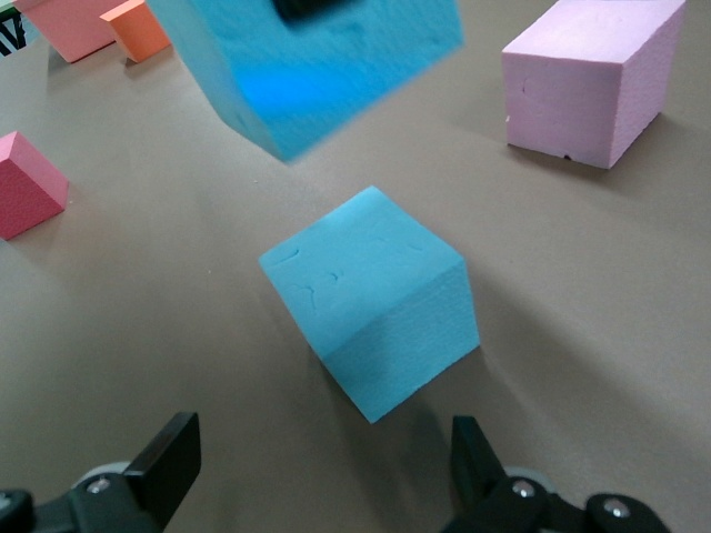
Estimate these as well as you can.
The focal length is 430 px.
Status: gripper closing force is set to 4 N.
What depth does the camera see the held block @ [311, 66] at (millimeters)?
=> Approximately 111 millimetres
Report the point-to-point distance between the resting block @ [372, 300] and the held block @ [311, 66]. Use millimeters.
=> Approximately 76 millimetres
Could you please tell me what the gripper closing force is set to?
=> The gripper closing force is set to 4 N.
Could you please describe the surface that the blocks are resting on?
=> A smooth, plain greyish-beige surface.
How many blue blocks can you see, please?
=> There are two blue blocks in view.
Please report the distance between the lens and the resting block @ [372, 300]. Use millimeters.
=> Approximately 148 millimetres
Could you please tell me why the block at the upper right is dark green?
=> The block at the upper right is actually a light pinkish purple, not dark green.
